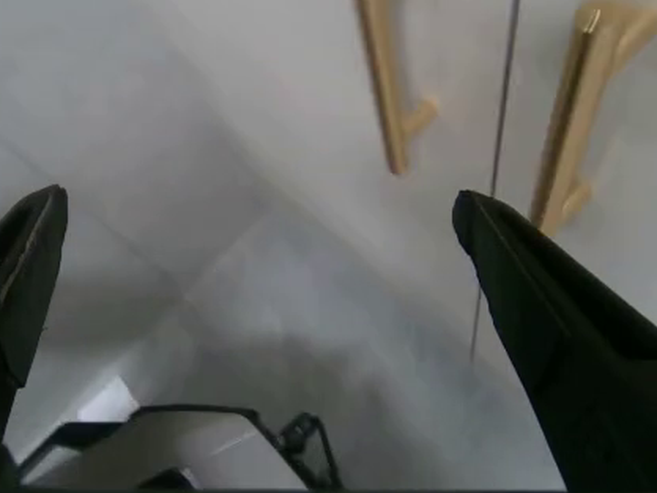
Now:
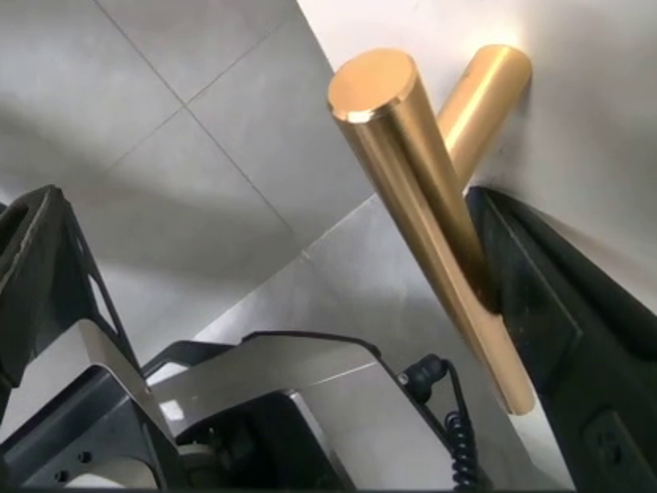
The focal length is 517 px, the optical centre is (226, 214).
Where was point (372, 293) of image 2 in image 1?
[248, 330]
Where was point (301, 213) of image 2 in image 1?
[174, 266]
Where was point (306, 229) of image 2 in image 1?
[180, 279]
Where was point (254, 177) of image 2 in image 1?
[125, 244]
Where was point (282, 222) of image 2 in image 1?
[157, 278]
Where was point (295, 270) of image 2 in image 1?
[175, 317]
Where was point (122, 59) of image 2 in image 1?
out of view
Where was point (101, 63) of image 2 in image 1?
out of view
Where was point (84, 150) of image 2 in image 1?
out of view
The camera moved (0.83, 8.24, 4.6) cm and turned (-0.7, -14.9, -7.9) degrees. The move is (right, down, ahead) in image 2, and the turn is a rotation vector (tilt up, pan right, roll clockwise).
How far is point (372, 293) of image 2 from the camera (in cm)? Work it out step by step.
In image 1: (248, 330)
Lens distortion: small
Without the rotation = (248, 330) rotated by (0.7, 14.9, 7.9) degrees = (370, 340)
Shift in y = 340 - 293 = 47 px
Pixels from centre = 340 - 214 = 126 px
Depth = (focal length * move down - pixels from centre * move ahead) / shift = (517 * 8.24 - 126 * 4.6) / 47 = (4260.08 - 579.6) / 47 = 3680.48 / 47 = 78.3 cm
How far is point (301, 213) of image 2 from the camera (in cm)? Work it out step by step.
In image 1: (174, 266)
Lens distortion: small
Without the rotation = (174, 266) rotated by (0.7, 14.9, 7.9) degrees = (303, 262)
Shift in y = 262 - 213 = 49 px
Pixels from centre = 262 - 214 = 48 px
Depth = (focal length * move down - pixels from centre * move ahead) / shift = (517 * 8.24 - 48 * 4.6) / 49 = (4260.08 - 220.8) / 49 = 4039.28 / 49 = 82.4 cm
